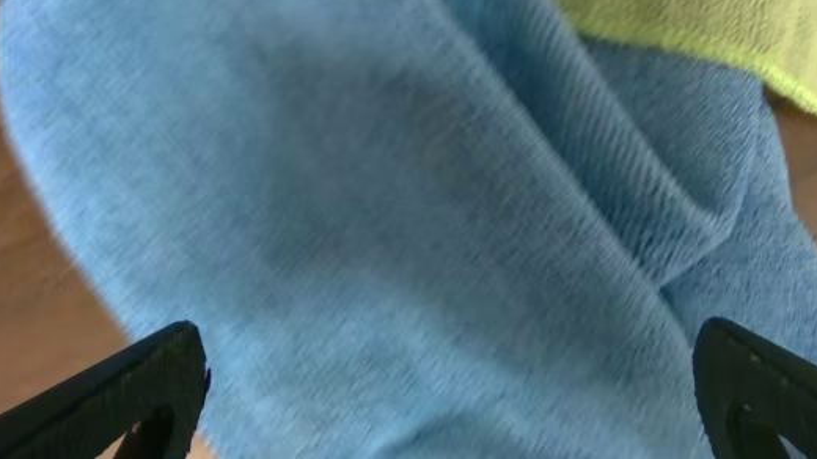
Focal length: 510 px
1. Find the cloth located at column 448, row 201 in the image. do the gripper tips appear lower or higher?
Lower.
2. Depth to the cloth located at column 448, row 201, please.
122 mm.
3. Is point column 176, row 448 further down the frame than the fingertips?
Yes.
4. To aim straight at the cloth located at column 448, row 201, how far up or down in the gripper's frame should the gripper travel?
14 mm up.
